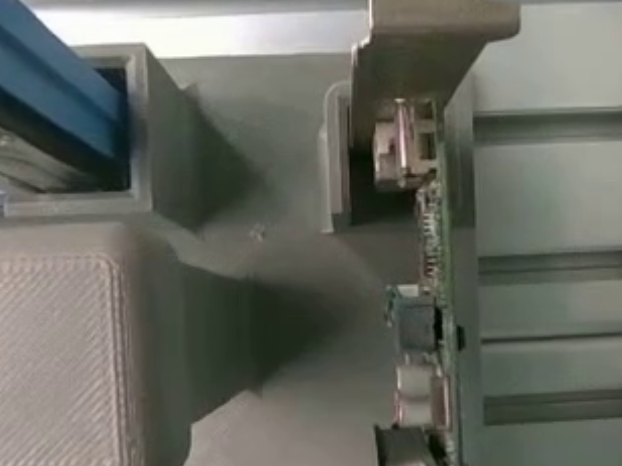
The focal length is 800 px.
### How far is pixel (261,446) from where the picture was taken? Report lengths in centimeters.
Approximately 22 centimeters

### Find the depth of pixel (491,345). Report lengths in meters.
Approximately 0.22 meters

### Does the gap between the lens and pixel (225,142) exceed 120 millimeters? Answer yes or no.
Yes

